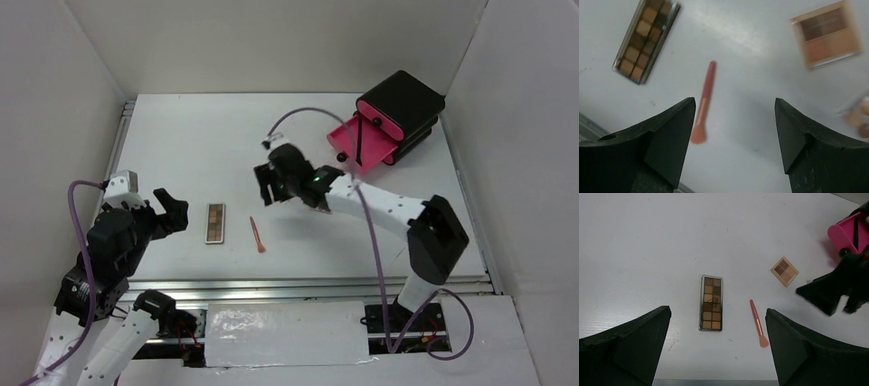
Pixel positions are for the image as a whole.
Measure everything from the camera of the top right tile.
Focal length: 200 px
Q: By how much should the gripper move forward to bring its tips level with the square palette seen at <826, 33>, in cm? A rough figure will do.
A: Approx. 12 cm.
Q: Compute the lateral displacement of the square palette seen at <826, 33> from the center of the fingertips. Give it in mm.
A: It comes to 111 mm to the right.
